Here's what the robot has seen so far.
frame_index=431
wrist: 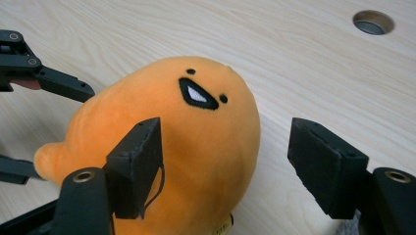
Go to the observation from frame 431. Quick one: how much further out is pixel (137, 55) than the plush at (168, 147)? Subtracting the depth of the plush at (168, 147) from that of pixel (137, 55) gives 184 mm.
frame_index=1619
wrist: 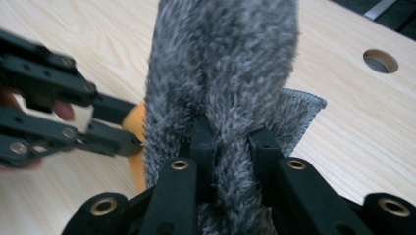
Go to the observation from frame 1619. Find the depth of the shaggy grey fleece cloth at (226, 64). The range from the camera to the shaggy grey fleece cloth at (226, 64) is 84 mm.
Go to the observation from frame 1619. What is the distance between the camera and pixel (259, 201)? The z-distance from the camera to pixel (259, 201) is 80 mm.
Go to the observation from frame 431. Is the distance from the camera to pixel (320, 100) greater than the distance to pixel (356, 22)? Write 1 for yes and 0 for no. 0
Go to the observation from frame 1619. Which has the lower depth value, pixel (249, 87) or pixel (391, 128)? Pixel (249, 87) and pixel (391, 128) differ in depth, and the closer of them is pixel (249, 87).
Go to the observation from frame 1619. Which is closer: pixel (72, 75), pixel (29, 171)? Weighing pixel (72, 75) against pixel (29, 171) for camera distance, the nearer is pixel (72, 75).
